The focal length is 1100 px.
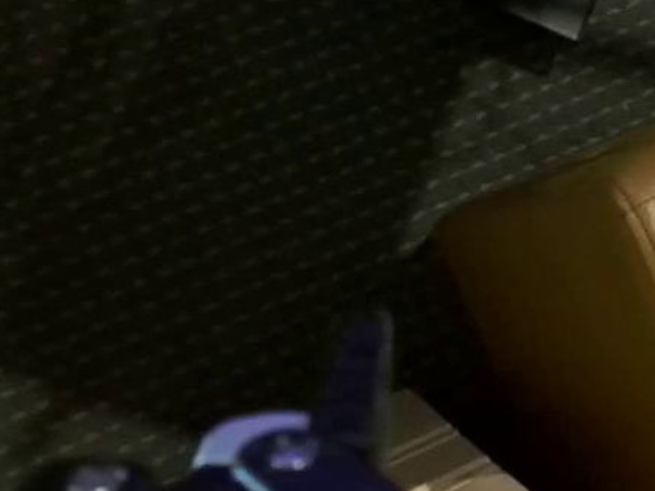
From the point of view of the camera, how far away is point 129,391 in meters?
1.22

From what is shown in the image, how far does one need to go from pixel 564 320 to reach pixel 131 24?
2.165ft

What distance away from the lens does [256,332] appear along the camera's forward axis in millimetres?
1232

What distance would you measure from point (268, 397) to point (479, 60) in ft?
1.46

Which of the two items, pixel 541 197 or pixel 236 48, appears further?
pixel 236 48

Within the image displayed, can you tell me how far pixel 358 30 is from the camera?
4.081 ft

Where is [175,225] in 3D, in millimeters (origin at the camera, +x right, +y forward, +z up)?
(-160, 1232, 21)

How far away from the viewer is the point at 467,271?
1.10 metres

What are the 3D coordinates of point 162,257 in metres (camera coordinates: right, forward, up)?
(-0.172, 1.230, -0.013)

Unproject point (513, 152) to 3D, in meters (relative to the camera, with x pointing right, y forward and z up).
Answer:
(0.213, 1.250, 0.107)

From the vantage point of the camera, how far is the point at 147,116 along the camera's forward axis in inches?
48.49

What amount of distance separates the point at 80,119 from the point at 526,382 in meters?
0.56

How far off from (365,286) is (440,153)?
0.17m

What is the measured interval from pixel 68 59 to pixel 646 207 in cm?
83.3

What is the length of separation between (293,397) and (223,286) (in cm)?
14.4

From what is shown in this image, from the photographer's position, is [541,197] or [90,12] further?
[90,12]

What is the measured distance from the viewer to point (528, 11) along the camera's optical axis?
1.20m

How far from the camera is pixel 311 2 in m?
1.24

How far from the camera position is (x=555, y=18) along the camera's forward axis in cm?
120.4

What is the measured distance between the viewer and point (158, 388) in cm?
122.4
